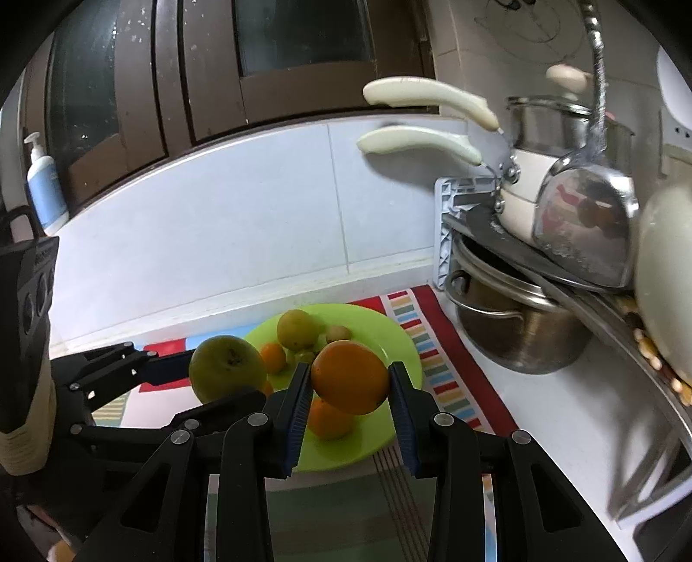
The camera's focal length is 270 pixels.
depth check: pixel (x=477, y=173) beyond the apple at (x=227, y=368)?
Answer:
yep
If I'm looking through this camera, how far away is pixel (x=350, y=142)?
Answer:
approx. 27.1 cm
what is distance of pixel (x=185, y=260) to the camera
Answer:
approx. 29.7 cm
Depth ordering question: pixel (x=239, y=276) in front of pixel (x=321, y=451) relative to the camera?
Answer:
nope
So how far away from us is pixel (x=347, y=317) in this picture?
Answer:
approx. 33.3 cm
Tell me the distance between the camera and pixel (x=460, y=122).
Answer:
approx. 27.9 cm
